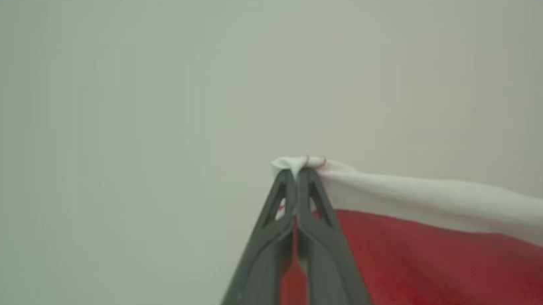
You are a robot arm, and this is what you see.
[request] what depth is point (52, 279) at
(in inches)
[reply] 11.9 in
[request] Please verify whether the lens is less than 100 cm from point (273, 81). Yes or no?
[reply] Yes
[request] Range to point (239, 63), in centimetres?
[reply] 41.6 cm
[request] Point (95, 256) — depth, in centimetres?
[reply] 34.3 cm
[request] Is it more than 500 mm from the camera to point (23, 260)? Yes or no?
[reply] No
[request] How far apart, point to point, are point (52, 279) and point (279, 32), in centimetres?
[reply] 36.9 cm
